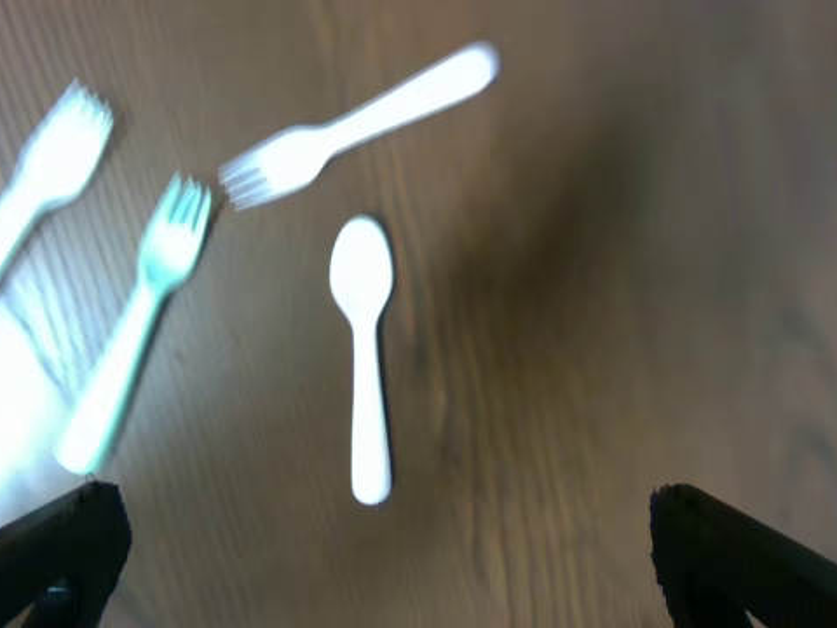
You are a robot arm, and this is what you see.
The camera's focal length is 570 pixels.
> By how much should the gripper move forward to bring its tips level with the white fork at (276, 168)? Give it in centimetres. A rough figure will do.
23
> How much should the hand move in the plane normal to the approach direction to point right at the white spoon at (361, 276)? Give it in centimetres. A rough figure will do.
left: 1, down: 4
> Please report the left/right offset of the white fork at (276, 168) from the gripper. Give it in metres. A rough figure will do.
left: 0.05
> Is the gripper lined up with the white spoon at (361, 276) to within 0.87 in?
no
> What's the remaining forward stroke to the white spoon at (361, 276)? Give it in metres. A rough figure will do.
0.22
